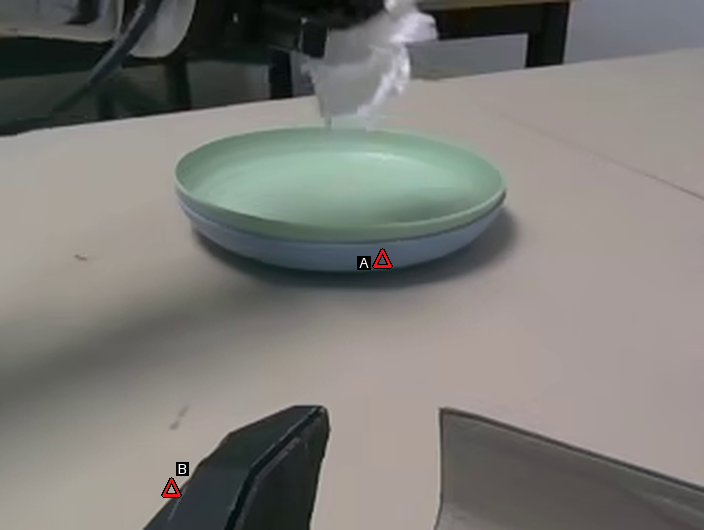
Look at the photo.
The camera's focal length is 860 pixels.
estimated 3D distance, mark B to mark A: 18 cm.
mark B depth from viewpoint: 30 cm.
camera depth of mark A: 44 cm.
